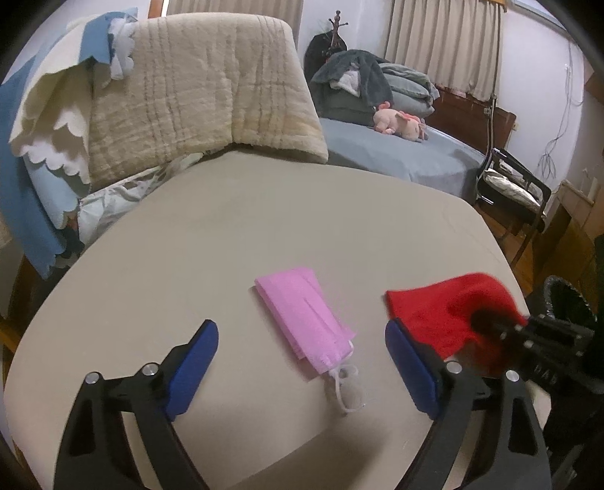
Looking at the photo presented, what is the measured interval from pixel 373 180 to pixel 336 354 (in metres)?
0.326

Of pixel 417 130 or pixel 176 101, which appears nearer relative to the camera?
pixel 176 101

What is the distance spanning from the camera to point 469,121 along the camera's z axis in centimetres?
156.1

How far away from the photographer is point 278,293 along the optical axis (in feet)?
0.551

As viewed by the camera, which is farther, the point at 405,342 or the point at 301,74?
the point at 301,74

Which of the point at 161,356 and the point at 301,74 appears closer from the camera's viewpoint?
the point at 161,356

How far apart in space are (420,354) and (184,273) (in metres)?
0.191

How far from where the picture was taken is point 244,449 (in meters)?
0.097

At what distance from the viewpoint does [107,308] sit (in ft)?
0.482

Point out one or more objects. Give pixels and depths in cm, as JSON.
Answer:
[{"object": "pink mask", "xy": [302, 320], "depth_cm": 15.2}]

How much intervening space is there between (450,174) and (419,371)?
105.3 centimetres

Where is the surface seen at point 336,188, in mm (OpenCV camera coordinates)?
(52, -102, 334)

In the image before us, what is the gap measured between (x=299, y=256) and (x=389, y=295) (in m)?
0.090

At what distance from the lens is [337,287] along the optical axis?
0.197m

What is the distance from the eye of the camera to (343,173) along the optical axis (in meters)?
0.380

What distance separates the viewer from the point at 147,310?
15.6 cm

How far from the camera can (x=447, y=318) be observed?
16.5 cm

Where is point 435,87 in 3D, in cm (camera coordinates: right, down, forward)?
(144.0, -182.9, 166.3)
